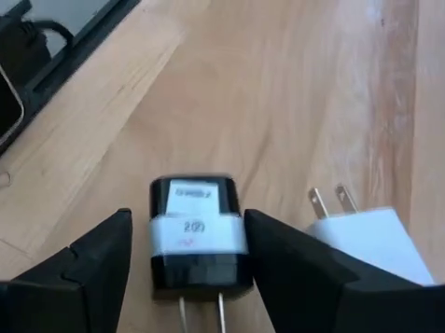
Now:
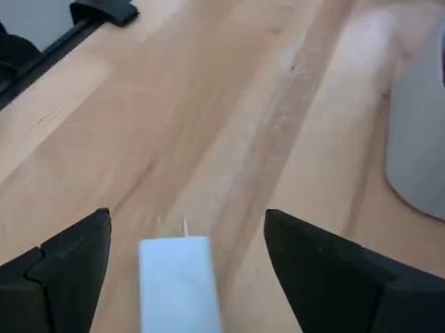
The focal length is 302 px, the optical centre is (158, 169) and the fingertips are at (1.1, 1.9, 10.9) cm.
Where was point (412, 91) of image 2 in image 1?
out of view
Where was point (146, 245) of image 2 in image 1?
[333, 224]
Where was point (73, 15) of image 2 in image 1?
out of view
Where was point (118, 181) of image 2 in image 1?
[238, 155]
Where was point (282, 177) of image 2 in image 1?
[415, 138]
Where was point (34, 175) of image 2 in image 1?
[133, 154]
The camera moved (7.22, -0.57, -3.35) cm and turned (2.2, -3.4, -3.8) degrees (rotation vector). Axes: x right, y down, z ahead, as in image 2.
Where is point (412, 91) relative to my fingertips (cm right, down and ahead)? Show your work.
Same point in image 1: out of view, so can't triangulate
Depth by eye ≈ 18.0 cm
Right of the camera ≈ 15.4 cm
Down from the camera ≈ -4.7 cm
Offset = (right, down, depth) - fingertips = (15.4, -4.7, 18.0) - (1.1, 1.9, 10.9) = (14.3, -6.6, 7.1) cm
Between the fingers? no
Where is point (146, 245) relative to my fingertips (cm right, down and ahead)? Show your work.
Same point in image 1: (333, 224)
Lens distortion: small
Without the rotation = (333, 224) rotated by (-2.2, 3.4, 3.8) degrees = (355, 251)
Shift in x = 355 - 146 = 209 px
Pixels from centre = 355 - 158 = 197 px
Depth = (focal length × move right - pixels from centre × move ahead) / shift = (302 × 7.22 - 197 × (-3.35)) / 209 = (2180.44 - (-659.95)) / 209 = 2840.39 / 209 = 13.6 cm
Right of the camera = (x - centre x) × depth / focal length = (146 - 158) × 13.6 / 302 = -0.5 cm
Down from the camera = (y - centre y) × depth / focal length = (245 - 169) × 13.6 / 302 = 3.4 cm
Offset = (right, down, depth) - fingertips = (-0.5, 3.4, 13.6) - (1.1, 1.9, 10.9) = (-1.6, 1.5, 2.7) cm
Between the fingers? no
